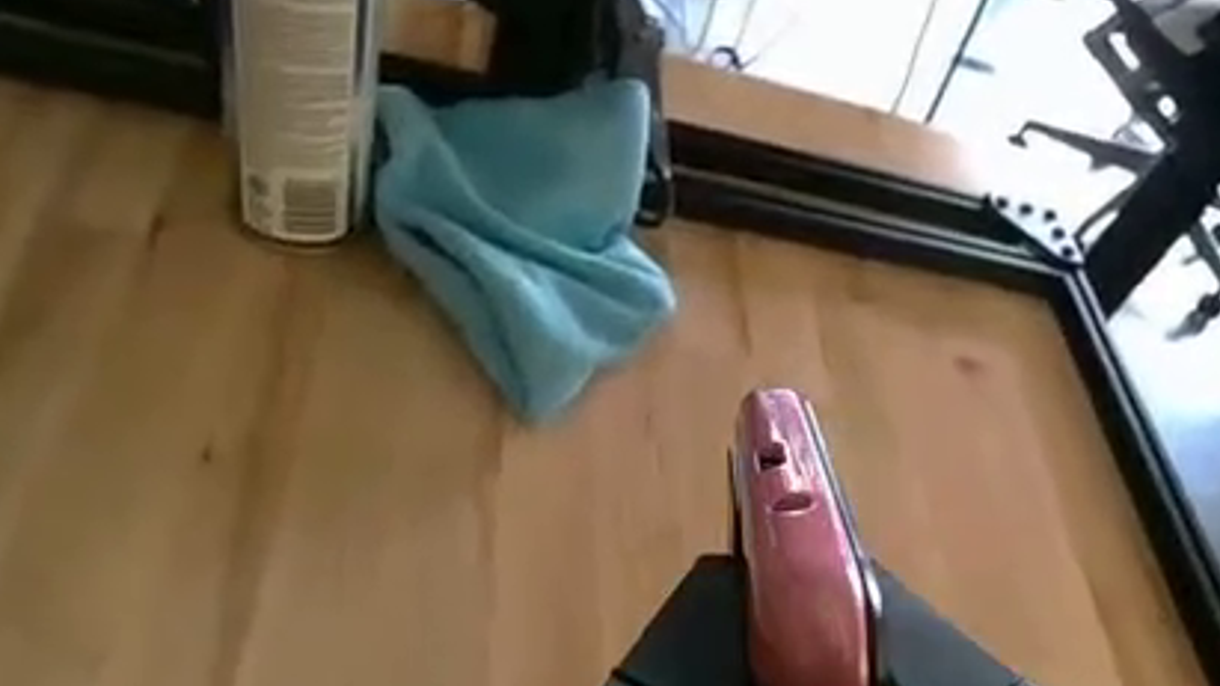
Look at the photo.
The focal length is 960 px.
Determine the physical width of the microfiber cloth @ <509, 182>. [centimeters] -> about 12.0 cm
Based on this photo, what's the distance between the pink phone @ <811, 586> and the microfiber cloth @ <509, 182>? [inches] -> about 17.5 in
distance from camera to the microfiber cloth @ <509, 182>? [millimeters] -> about 485 mm
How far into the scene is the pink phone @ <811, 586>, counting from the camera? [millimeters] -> about 81 mm
